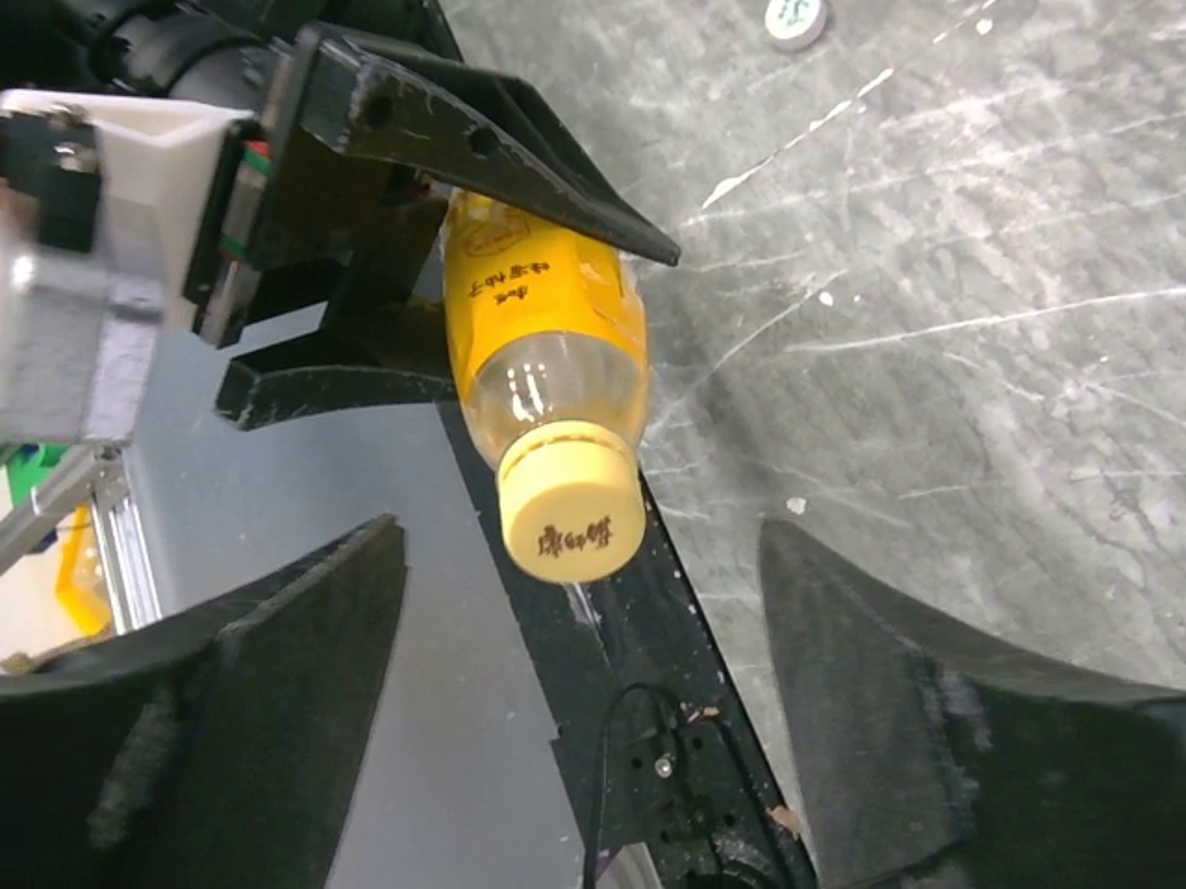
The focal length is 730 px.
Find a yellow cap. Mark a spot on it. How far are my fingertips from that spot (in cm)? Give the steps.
Where the fingertips would meet: pixel (580, 531), depth: about 14.9 cm
Yellow cap: pixel (569, 495), depth: about 14.3 cm
Forward = object depth - fingertip depth = 14.3 - 14.9 = -0.6 cm
Right of the fingertips: about -0.2 cm
Down from the fingertips: about -0.8 cm
Straight-line distance = sqrt(forward^2 + right^2 + down^2) = sqrt((-0.6)^2 + (-0.2)^2 + (-0.8)^2) = 1.0 cm
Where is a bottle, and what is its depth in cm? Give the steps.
Location: (545, 319)
Edge pixels: (458, 389), (647, 381)
Span in pixels = sqrt((647 - 458)^2 + (389 - 381)^2) = 189 px
Physical span: about 4.9 cm
Distance from the camera = focal length * physical span / span in pixels = 730 * 4.9 / 189 = 18.9 cm
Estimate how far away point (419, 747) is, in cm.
48.9
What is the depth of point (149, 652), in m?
0.078
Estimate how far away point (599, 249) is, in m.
0.216
